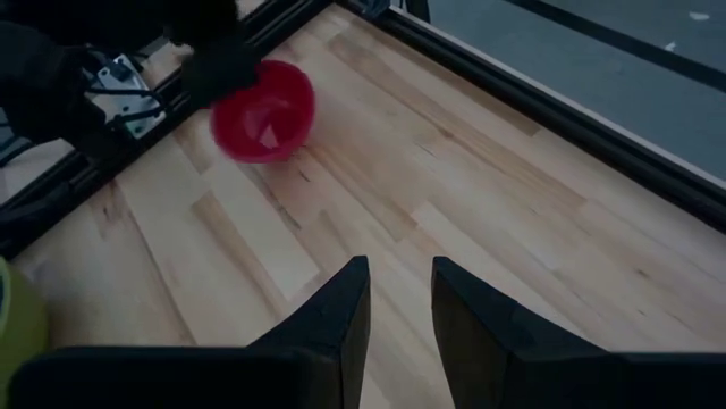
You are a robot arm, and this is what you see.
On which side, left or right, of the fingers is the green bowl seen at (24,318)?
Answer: left
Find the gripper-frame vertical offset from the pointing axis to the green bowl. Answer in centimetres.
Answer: 16.5 centimetres down relative to the gripper axis.
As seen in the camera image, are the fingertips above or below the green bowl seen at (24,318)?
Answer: In the camera image, the fingertips are above the green bowl seen at (24,318).
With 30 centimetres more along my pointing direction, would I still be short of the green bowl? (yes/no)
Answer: No.
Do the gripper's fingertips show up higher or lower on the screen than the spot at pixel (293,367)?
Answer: In the picture, the gripper's fingertips appear higher than the spot at pixel (293,367).
